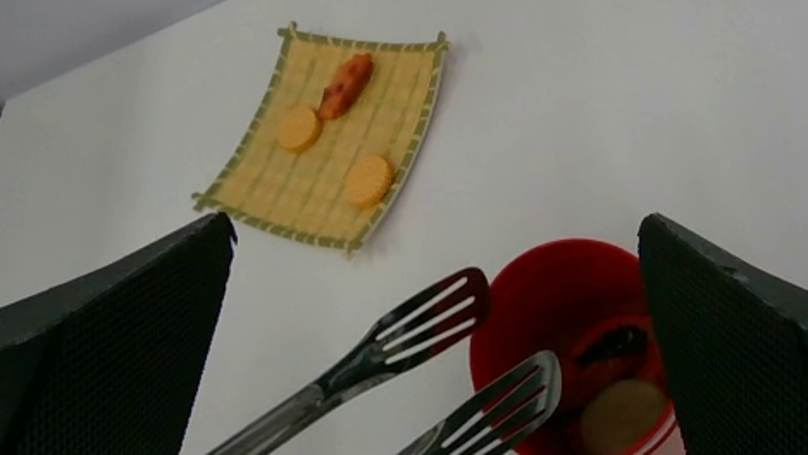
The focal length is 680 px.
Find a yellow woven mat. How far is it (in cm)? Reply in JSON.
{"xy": [407, 116], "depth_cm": 61.8}
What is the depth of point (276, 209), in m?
0.635
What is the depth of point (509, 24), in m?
0.626
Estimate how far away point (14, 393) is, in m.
0.074
